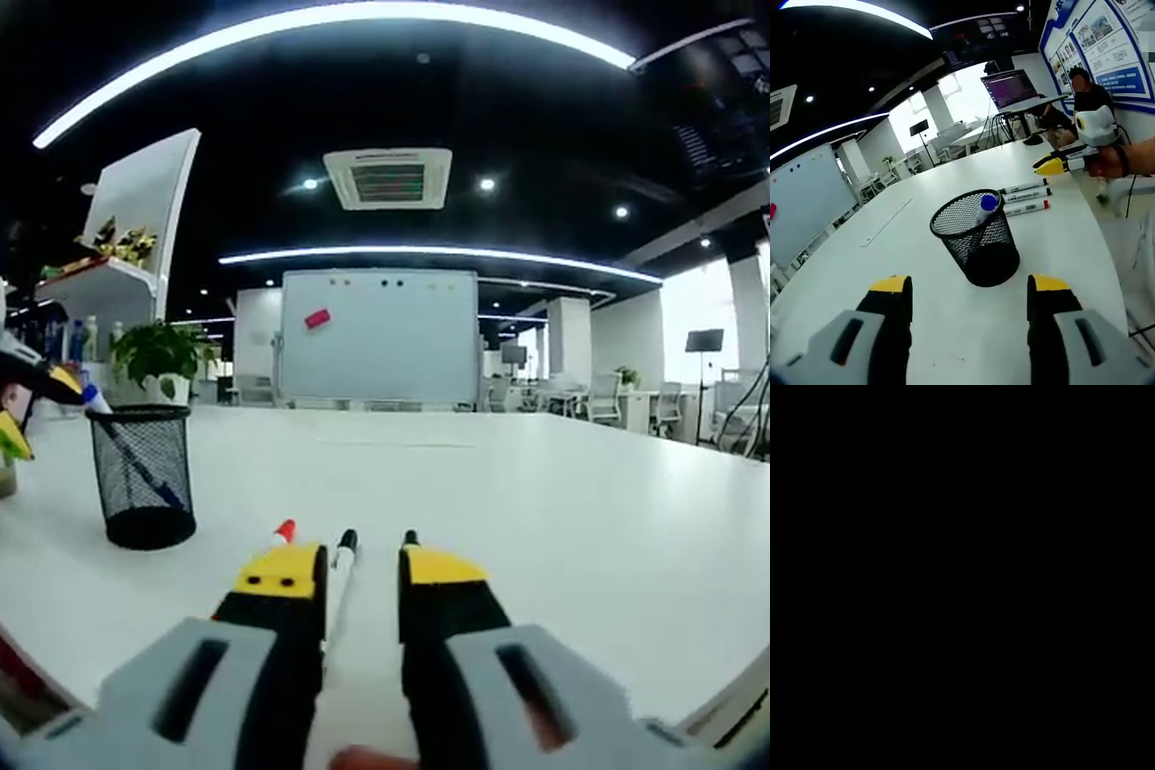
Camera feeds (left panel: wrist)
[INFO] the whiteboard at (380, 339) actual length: 893 mm.
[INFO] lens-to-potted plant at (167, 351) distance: 877 mm.
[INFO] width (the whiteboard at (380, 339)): 596 mm.
